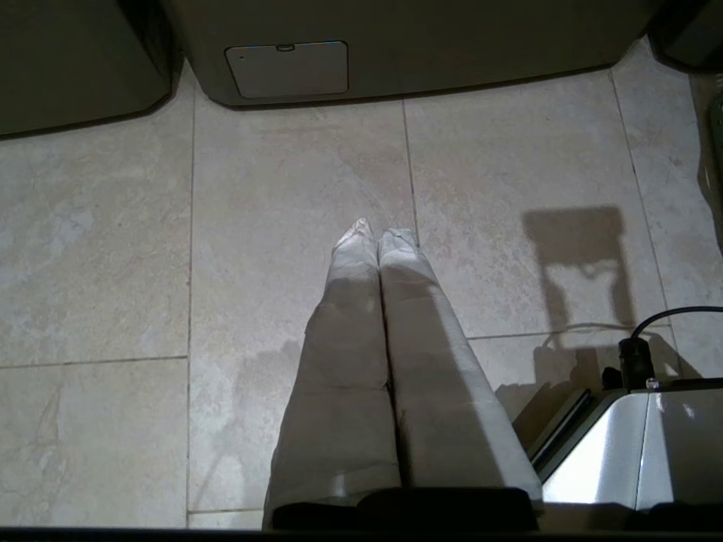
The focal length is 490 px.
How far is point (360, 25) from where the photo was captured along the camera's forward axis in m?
0.623

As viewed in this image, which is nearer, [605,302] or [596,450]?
[596,450]

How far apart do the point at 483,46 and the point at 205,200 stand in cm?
46.1

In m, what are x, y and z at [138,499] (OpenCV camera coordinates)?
(-0.299, 0.305, 0.629)

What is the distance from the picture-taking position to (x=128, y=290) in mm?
703

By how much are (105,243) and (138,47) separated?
0.942 feet

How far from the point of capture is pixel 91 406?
65.9 centimetres

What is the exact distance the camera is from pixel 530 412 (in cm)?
67.2

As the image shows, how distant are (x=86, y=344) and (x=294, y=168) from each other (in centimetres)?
40.3

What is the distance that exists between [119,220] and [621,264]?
0.751m

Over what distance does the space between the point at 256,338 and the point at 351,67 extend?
1.339 ft

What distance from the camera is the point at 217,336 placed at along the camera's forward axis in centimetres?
68.8

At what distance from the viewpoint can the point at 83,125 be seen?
2.522ft

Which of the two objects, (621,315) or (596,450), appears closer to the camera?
(596,450)

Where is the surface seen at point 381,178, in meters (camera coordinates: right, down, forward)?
(0.029, -0.144, 0.758)

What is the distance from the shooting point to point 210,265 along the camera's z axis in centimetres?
71.6

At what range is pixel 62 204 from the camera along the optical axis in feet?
2.413

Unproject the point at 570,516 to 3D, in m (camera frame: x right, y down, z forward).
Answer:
(0.170, 0.200, 0.406)

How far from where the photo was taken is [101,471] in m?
0.637

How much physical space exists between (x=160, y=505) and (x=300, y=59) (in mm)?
631

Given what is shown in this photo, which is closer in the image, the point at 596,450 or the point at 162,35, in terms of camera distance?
the point at 596,450
